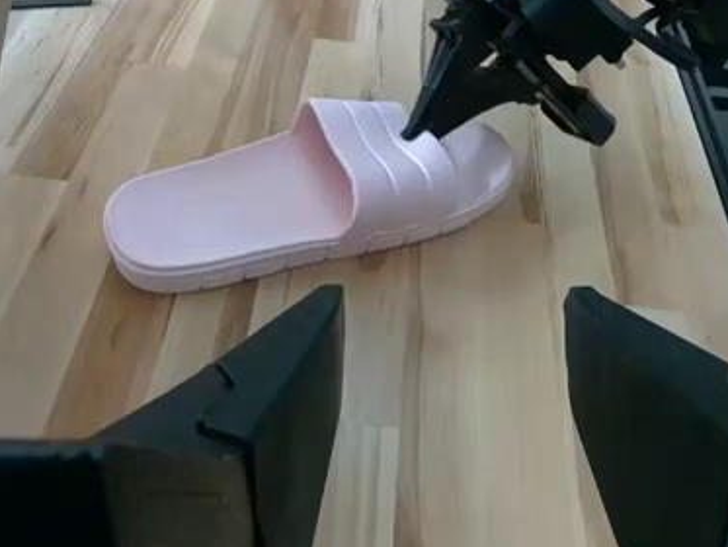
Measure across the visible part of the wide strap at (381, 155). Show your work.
Real size ≈ 8.3 cm
Endpoints: (362, 103), (409, 229)
Size in the image = √((409 - 362)² + (229 - 103)²) = 134 px
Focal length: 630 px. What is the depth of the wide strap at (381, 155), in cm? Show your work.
Depth = focal length × real size / size in the image = 630 × 8.3 / 134 = 39.0 cm
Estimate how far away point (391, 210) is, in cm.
36.7
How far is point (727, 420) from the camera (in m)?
0.061
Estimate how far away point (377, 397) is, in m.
0.345
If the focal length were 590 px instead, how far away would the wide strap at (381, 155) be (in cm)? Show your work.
Depth = focal length × real size / size in the image = 590 × 8.3 / 134 = 36.5 cm
